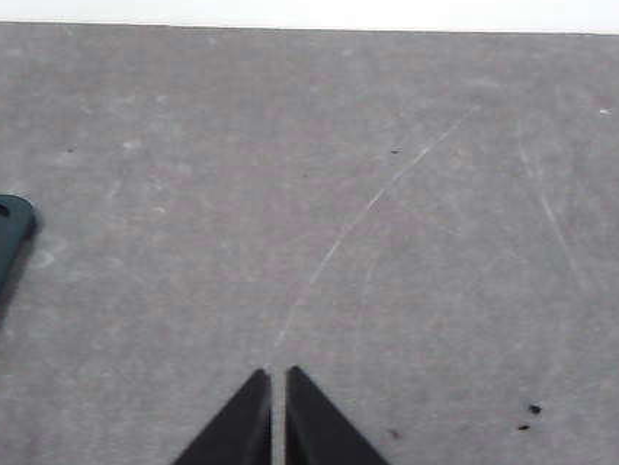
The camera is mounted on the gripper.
The surface at <162, 63> is at a depth of five hundred eighty-nine millimetres.
The camera is separated from the surface at <551, 16> by seven hundred thirteen millimetres.
By my estimate, the surface at <96, 348> is two hundred eighty-six millimetres from the camera.
Out of the surface at <570, 233> and the surface at <618, 108>, the one further from the camera is the surface at <618, 108>.
From where the picture was taken, the surface at <278, 175> is about four hundred twenty-nine millimetres away.
From where the picture was taken, the surface at <269, 230> is about three hundred seventy-three millimetres away.
